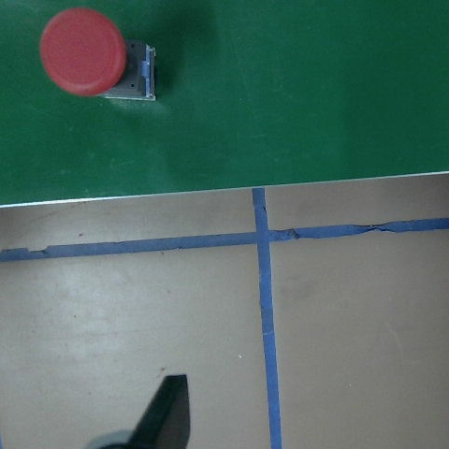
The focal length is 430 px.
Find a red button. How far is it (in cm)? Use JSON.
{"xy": [82, 44], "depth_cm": 20.1}
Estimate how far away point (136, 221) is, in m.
0.353
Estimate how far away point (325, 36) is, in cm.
26.7
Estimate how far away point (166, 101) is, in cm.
26.8
